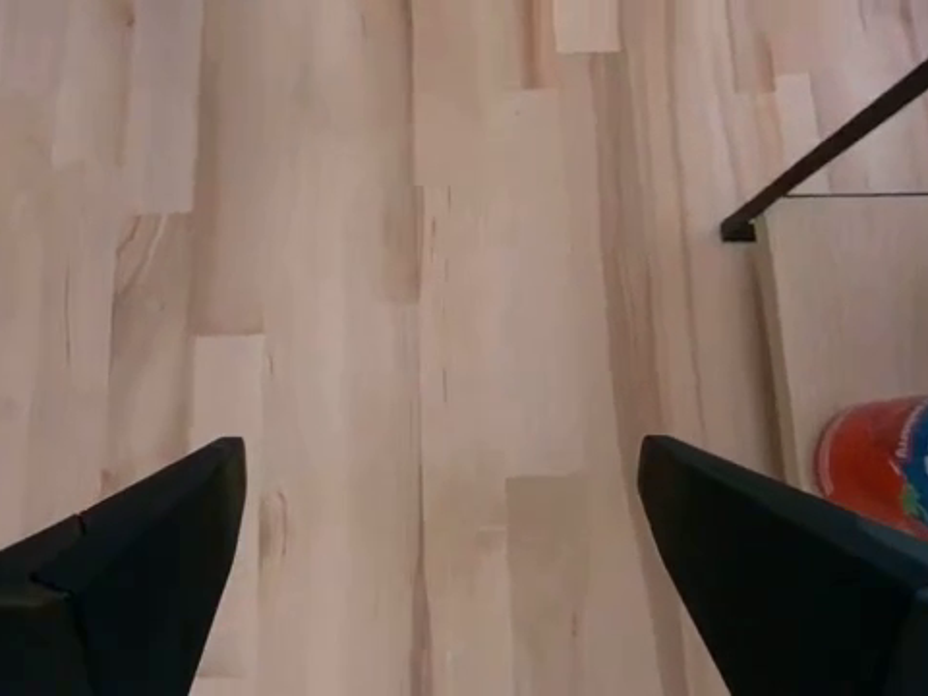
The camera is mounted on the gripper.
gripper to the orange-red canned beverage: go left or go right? Right.
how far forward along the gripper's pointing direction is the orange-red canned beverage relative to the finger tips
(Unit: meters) 0.115 meters.
